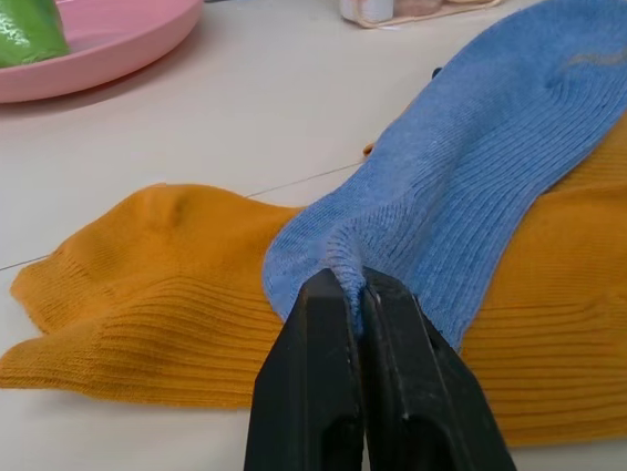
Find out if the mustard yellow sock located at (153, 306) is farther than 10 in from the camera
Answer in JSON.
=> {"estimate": false}
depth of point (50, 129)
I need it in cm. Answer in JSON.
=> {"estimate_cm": 25.3}
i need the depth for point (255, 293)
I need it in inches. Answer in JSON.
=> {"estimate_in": 5.0}
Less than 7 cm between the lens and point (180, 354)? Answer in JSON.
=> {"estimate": false}
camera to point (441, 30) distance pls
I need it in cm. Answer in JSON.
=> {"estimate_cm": 30.5}
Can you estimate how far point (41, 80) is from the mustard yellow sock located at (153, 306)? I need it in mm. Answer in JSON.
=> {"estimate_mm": 203}
